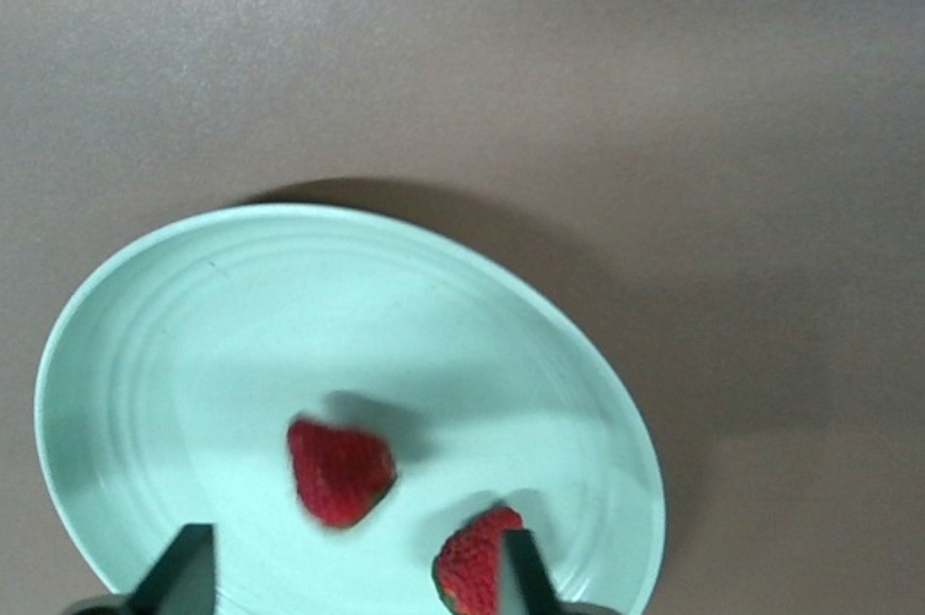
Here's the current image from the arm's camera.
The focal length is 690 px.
How far are you from the strawberry at x=342, y=465? Measure from the fingertips. I need it in cm. A rough figure will do. Format: JSON
Answer:
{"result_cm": 5}
What lateral correction lines the TCP up with the pale mint-green plate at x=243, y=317? I need it in cm. A rough figure will do. Format: JSON Count right as positive.
Answer:
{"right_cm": -4}
Up or down, in the image from the gripper's camera, to point the fingers at the pale mint-green plate? Format: JSON
Answer:
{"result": "up"}
What's the remaining forward stroke to the pale mint-green plate? I need it in cm. A rough figure will do. Format: JSON
Answer:
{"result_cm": 6}
